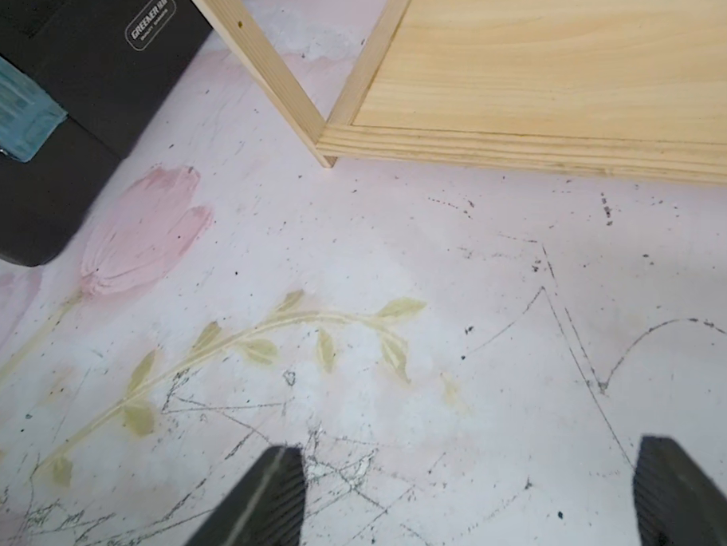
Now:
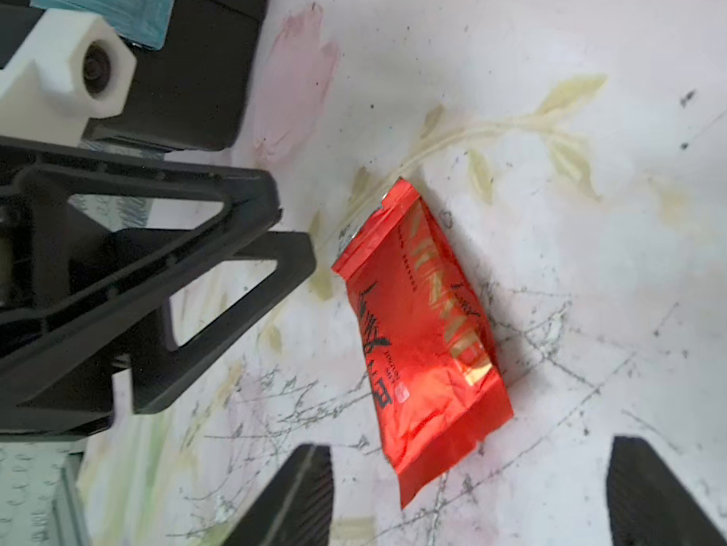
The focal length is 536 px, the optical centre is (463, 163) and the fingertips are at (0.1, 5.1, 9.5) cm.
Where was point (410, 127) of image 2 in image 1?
[270, 299]
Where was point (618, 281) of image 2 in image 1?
[411, 437]
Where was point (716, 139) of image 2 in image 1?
[479, 357]
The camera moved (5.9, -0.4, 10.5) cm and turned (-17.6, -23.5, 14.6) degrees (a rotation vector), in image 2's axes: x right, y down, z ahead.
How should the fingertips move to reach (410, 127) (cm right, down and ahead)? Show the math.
In image 1: (270, 299)
Lens distortion: small
Corrected for the turn = (270, 299) rotated by (17.6, 23.5, -14.6) degrees = (516, 142)
Disparity in x = 516 - 410 = 106 px
Pixels from centre = 516 - 463 = 53 px
Depth = (focal length * move right - pixels from centre * move ahead) / disparity = (536 * 5.9 - 53 * 10.5) / 106 = (3162.4 - 556.5) / 106 = 2605.9 / 106 = 24.6 cm
Right of the camera = (x - centre x) * depth / focal length = (410 - 463) * 24.6 / 536 = -2.4 cm
Down from the camera = (y - centre y) * depth / focal length = (127 - 163) * 24.6 / 536 = -1.7 cm
Offset = (right, down, depth) - fingertips = (-2.4, -1.7, 24.6) - (0.1, 5.1, 9.5) = (-2.5, -6.8, 15.1) cm
If I closed now, would that point be between the fingertips? no
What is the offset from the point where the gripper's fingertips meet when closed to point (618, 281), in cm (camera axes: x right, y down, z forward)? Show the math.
In image 1: (411, 437)
Lens distortion: small, but non-square pixels can throw off triangulation
Depth: about 16.2 cm
Right of the camera: about 4.7 cm
Down from the camera: about 3.3 cm
Offset = (right, down, depth) - fingertips = (4.7, 3.3, 16.2) - (0.1, 5.1, 9.5) = (4.6, -1.8, 6.7) cm
If I closed now, would that point be between the fingertips? no
